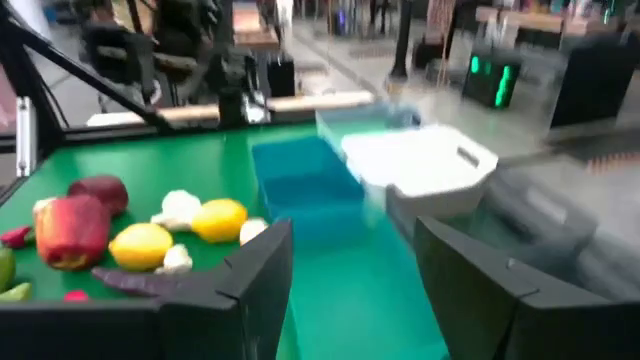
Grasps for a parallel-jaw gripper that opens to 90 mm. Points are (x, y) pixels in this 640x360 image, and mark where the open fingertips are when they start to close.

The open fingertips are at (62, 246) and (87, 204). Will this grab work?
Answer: No

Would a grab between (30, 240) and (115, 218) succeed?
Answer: Yes

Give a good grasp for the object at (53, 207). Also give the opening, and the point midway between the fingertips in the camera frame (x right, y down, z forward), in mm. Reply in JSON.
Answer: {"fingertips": [[29, 242], [114, 221]], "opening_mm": 85, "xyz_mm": [-290, 60, 380]}

